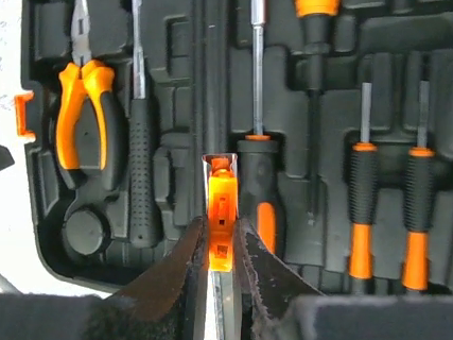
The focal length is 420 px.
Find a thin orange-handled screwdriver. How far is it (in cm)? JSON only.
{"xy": [418, 192], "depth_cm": 22.2}
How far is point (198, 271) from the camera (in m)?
0.10
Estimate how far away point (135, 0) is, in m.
0.27
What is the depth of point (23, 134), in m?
0.31
